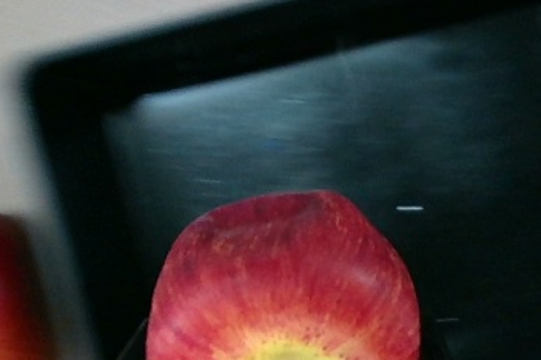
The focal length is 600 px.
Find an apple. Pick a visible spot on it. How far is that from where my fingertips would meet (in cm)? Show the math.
Where the fingertips would meet: at (291, 342), depth ≈ 16.4 cm
Apple: at (284, 326), depth ≈ 12.5 cm
Ahead = object depth - fingertip depth = 12.5 - 16.4 = -3.9 cm
Right of the fingertips ≈ 0.1 cm
Down from the fingertips ≈ -1.8 cm
Distance = sqrt(ahead^2 + right^2 + down^2) = sqrt((-3.9)^2 + 0.1^2 + (-1.8)^2) = 4.3 cm
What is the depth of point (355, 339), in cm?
12.6
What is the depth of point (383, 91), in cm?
34.1
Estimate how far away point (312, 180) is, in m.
0.338
